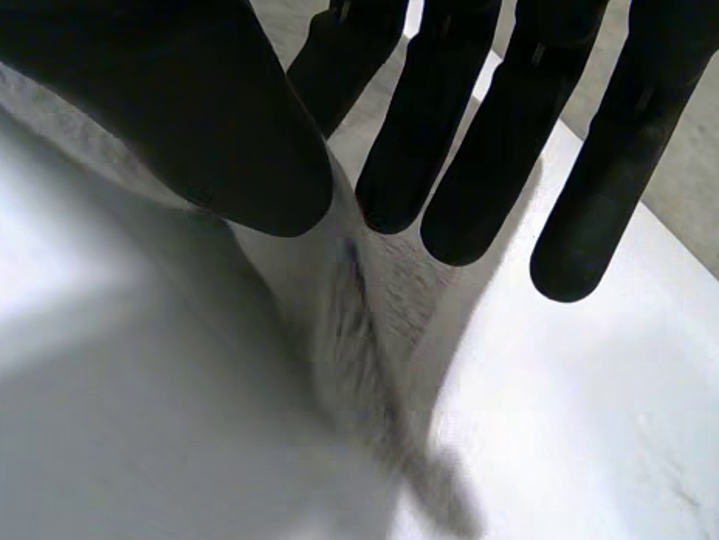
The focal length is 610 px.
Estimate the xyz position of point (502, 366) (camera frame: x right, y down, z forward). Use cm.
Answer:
(6.2, 4.2, 26.0)

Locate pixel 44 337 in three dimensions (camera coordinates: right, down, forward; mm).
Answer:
(-78, 17, 152)

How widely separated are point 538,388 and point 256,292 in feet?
0.45

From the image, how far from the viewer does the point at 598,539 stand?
22.2 centimetres

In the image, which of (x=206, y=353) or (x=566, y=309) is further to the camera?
(x=566, y=309)

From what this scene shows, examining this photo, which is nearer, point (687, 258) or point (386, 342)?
point (386, 342)

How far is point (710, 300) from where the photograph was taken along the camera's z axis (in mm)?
525

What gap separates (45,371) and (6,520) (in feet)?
0.12

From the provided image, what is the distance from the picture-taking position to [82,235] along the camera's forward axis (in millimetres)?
179

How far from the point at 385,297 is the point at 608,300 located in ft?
0.65

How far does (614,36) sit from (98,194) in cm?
55.4

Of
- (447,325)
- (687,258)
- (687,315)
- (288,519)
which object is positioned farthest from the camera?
(687,258)

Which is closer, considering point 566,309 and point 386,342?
point 386,342

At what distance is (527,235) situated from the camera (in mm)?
365

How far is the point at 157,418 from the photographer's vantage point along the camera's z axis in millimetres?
156

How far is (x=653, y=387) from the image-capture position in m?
0.33

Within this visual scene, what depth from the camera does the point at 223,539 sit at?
14.5cm

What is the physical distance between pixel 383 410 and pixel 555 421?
9.4 centimetres

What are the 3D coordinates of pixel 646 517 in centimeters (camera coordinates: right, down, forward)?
(12.1, 10.4, 24.9)

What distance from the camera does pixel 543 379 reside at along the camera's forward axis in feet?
0.89

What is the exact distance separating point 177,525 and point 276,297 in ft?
0.28

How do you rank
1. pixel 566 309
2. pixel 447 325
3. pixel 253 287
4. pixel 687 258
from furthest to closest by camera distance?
pixel 687 258 > pixel 566 309 > pixel 447 325 > pixel 253 287

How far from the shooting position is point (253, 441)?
16.7 cm
